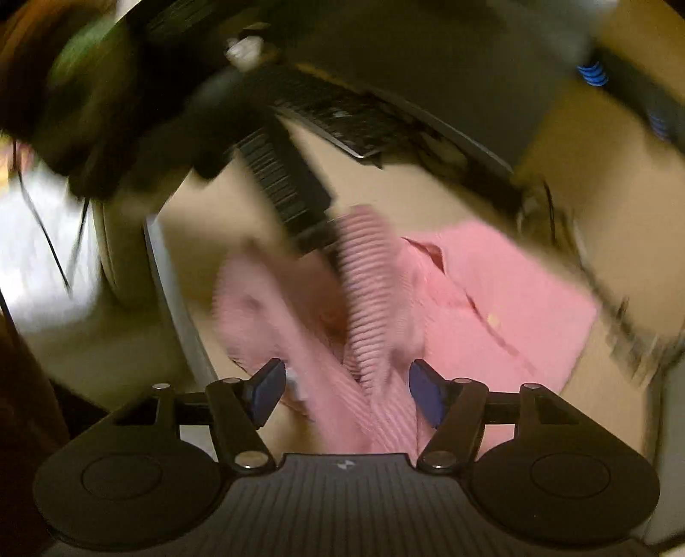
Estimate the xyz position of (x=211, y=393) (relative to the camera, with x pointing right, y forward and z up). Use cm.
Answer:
(-4.0, 8.8, -3.0)

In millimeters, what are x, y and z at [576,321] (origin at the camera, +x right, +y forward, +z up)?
(224, 251, -27)

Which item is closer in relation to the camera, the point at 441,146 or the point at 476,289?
the point at 476,289

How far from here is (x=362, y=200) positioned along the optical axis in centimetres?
38.7

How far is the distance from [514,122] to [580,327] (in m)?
0.267

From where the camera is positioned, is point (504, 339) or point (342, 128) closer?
point (504, 339)

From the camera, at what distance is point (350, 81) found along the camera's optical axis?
1.681 ft

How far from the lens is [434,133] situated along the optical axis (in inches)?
21.65

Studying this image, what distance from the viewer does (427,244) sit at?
0.955 ft

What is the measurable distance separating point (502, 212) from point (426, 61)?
29.4 centimetres

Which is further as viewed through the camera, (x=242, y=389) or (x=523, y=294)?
(x=523, y=294)

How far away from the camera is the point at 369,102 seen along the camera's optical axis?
531mm

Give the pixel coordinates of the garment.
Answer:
(368, 300)

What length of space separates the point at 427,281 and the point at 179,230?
0.756 feet

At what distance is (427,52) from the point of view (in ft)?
1.265

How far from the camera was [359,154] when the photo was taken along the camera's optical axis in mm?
460

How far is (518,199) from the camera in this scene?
497 mm

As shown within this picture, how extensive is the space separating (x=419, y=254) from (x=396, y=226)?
0.317ft
